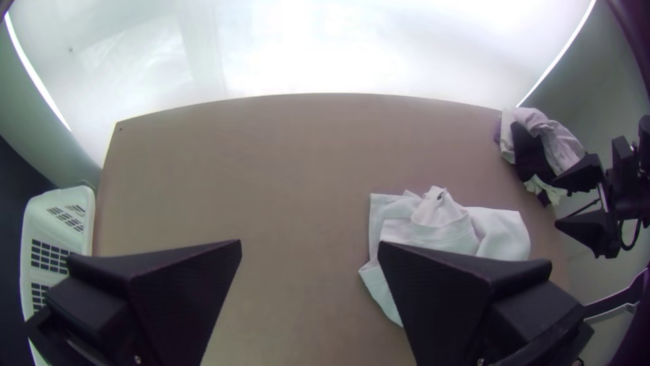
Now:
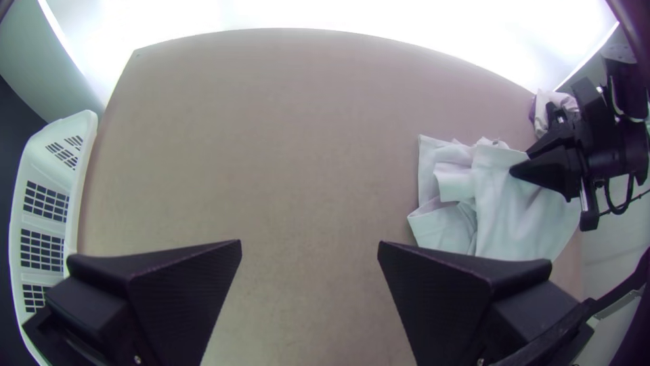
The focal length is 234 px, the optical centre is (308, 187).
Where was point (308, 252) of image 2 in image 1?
[278, 304]
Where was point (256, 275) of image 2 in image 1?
[240, 323]
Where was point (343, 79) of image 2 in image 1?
[301, 148]
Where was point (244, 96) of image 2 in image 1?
[216, 174]
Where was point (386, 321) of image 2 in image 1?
[347, 352]
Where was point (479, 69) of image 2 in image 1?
[439, 104]
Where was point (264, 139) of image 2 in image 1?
[235, 214]
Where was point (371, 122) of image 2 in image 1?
[326, 188]
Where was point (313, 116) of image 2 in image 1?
[274, 190]
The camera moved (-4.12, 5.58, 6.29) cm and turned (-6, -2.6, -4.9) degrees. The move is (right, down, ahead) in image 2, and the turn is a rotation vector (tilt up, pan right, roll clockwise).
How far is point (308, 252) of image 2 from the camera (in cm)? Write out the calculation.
Match in image 1: (278, 304)
Lens distortion: too large to triangulate
Depth by eye ≈ 24.8 cm
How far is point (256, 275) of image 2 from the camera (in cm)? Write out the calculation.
Match in image 1: (240, 323)
Lens distortion: too large to triangulate
Depth by eye ≈ 23.5 cm
